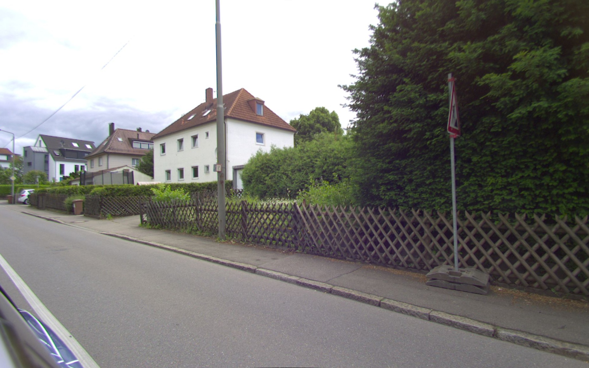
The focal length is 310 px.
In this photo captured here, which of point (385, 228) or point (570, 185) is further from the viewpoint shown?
point (385, 228)

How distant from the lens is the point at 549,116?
4082mm

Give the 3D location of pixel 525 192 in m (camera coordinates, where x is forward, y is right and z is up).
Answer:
(4.34, 3.34, -0.13)

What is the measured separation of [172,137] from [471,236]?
101 feet

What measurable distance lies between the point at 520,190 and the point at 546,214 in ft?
1.53

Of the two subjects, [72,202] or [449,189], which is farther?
[72,202]

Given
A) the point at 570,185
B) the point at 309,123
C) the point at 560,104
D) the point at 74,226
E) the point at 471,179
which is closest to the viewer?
the point at 560,104

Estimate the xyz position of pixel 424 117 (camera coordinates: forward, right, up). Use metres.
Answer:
(4.89, 2.15, 1.02)

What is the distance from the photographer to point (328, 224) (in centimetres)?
624

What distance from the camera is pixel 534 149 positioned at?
4.28m

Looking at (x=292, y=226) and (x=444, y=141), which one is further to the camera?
(x=292, y=226)

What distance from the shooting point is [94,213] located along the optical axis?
53.4 feet

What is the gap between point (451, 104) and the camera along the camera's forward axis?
4.48 m

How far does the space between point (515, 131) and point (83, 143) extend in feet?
304

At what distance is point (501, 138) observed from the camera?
4.35 meters

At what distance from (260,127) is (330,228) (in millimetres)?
22847

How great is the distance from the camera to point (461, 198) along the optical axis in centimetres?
484

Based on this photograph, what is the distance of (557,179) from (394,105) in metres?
2.42

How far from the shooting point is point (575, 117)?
377 cm

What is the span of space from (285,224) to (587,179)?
5855 mm

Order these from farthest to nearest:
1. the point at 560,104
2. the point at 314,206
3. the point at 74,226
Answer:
the point at 74,226 → the point at 314,206 → the point at 560,104

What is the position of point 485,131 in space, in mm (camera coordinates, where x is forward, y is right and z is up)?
(4496, 2867, 742)

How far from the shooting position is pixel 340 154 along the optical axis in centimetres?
1096
